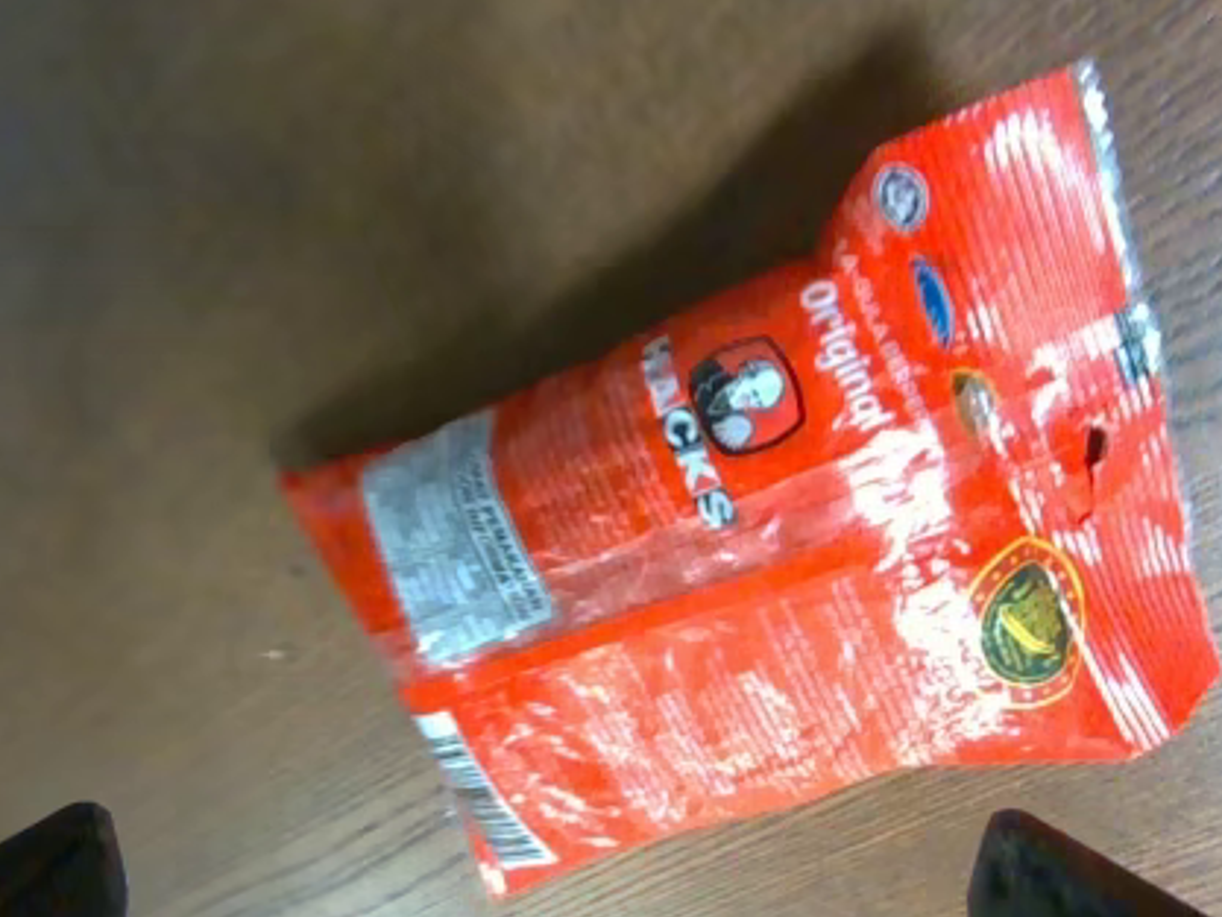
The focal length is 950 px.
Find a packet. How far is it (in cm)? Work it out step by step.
Location: (772, 470)
Opposite edges: (415, 715), (1159, 384)
Span in pixels = √((1159 - 415)² + (715 - 384)²) = 814 px
True span ≈ 14.9 cm
Distance = focal length × true span / span in pixels = 950 × 14.9 / 814 = 17.4 cm
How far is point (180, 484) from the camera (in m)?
0.232
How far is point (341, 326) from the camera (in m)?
0.205
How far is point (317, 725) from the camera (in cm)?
24.7
